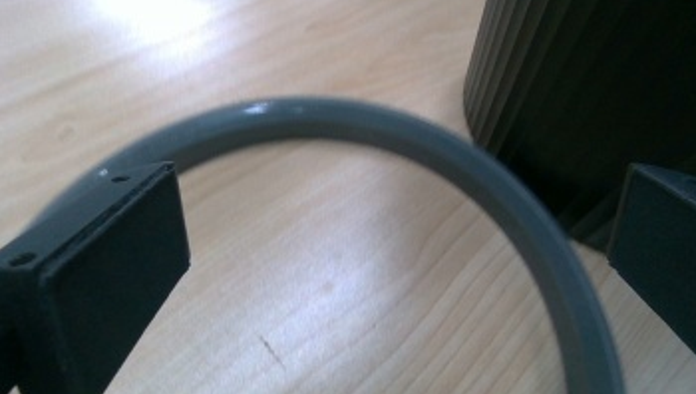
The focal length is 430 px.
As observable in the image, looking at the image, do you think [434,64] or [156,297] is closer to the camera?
[156,297]

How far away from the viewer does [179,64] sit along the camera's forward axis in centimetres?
27.2

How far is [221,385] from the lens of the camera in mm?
178

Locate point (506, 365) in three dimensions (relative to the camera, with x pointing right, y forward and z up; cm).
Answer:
(6.9, 18.4, -7.3)

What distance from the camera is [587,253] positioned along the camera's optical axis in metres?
0.210

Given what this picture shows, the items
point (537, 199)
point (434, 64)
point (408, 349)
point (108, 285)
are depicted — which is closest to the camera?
point (108, 285)

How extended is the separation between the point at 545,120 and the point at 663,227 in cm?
11.4

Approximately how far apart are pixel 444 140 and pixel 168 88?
16.5 cm

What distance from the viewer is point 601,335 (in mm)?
175

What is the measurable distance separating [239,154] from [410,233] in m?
0.101

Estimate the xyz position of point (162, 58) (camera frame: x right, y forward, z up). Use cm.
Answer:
(-11.5, 27.4, 8.6)

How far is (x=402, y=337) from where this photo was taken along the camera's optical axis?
0.620ft

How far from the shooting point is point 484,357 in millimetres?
186

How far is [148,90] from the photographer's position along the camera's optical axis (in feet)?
0.852

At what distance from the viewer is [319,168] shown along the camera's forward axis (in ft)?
0.767

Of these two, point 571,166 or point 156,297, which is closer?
point 156,297

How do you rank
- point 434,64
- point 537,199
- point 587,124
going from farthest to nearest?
1. point 434,64
2. point 537,199
3. point 587,124

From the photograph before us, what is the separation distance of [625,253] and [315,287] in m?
0.138

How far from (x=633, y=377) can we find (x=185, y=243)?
195mm

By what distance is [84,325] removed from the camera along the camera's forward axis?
0.064 m

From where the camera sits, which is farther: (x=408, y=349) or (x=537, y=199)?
(x=537, y=199)

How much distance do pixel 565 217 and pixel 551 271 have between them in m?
0.031

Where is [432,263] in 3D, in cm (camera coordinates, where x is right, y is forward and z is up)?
(4.1, 20.7, -3.2)
